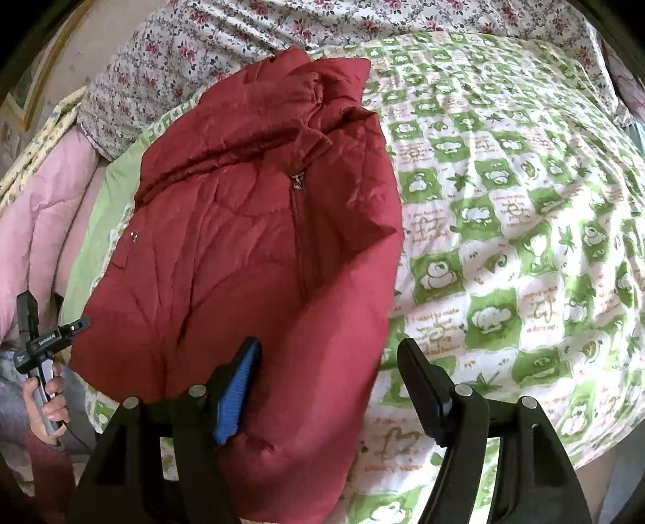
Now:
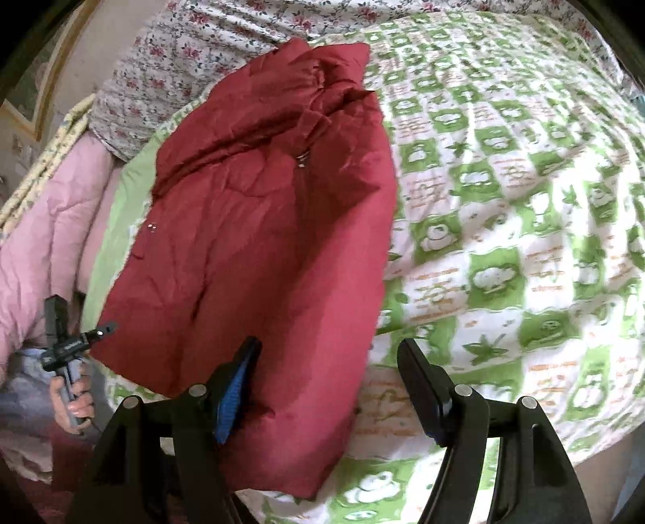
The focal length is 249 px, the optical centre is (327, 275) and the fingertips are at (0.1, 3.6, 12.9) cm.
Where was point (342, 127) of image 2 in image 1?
[345, 150]
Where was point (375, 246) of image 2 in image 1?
[382, 279]
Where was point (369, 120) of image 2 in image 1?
[373, 145]
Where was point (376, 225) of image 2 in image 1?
[383, 256]
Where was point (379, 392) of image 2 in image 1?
[385, 431]
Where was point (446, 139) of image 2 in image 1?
[447, 169]
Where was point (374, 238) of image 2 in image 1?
[381, 270]
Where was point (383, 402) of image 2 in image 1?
[389, 441]
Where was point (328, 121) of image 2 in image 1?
[328, 142]
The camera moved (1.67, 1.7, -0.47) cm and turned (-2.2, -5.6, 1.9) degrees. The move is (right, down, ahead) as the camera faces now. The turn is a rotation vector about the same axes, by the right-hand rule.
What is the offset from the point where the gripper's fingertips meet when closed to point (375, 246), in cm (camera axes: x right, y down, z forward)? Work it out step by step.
Match in image 1: (382, 279)
Lens distortion: small
With the camera's turn undone = (382, 279) rotated by (2.2, 5.6, -1.9) degrees = (408, 267)
Parallax in x = 408 - 375 = 33 px
Pixels from centre = 408 - 327 = 81 px
Depth = (focal length * move right - pixels from centre * move ahead) / parallax = (249 * 1.67 - 81 * (-0.47)) / 33 = (415.83 - (-38.07)) / 33 = 453.9 / 33 = 13.8 cm
Right of the camera = (x - centre x) * depth / focal length = (375 - 327) * 13.8 / 249 = 2.7 cm
Down from the camera = (y - centre y) * depth / focal length = (246 - 275) * 13.8 / 249 = -1.6 cm
Offset = (right, down, depth) - fingertips = (2.7, -1.6, 13.8) - (0.1, 3.6, 12.9) = (2.6, -5.2, 0.9) cm
Between the fingers? no
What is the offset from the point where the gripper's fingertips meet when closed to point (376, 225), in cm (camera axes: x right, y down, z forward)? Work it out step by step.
Match in image 1: (383, 256)
Lens distortion: small
With the camera's turn undone = (383, 256) rotated by (2.2, 5.6, -1.9) degrees = (409, 243)
Parallax in x = 409 - 376 = 33 px
Pixels from centre = 409 - 327 = 82 px
Depth = (focal length * move right - pixels from centre * move ahead) / parallax = (249 * 1.67 - 82 * (-0.47)) / 33 = (415.83 - (-38.54)) / 33 = 454.37 / 33 = 13.8 cm
Right of the camera ~ 2.8 cm
Down from the camera ~ -2.9 cm
Offset = (right, down, depth) - fingertips = (2.8, -2.9, 13.8) - (0.1, 3.6, 12.9) = (2.7, -6.5, 0.9) cm
Between the fingers? no
